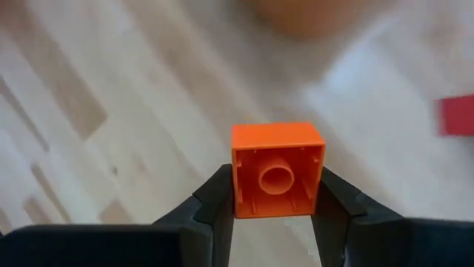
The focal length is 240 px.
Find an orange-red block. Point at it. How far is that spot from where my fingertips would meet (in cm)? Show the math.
Where the fingertips would meet: at (262, 176), depth ≈ 10.9 cm
Orange-red block: at (278, 160), depth ≈ 8.4 cm
Forward = object depth - fingertip depth = 8.4 - 10.9 = -2.5 cm
Right of the fingertips ≈ 0.3 cm
Down from the fingertips ≈ -1.0 cm
Distance = sqrt(forward^2 + right^2 + down^2) = sqrt((-2.5)^2 + 0.3^2 + (-1.0)^2) = 2.7 cm
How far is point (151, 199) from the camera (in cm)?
25.4
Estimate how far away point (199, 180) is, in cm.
23.9
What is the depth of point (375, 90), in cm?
19.7
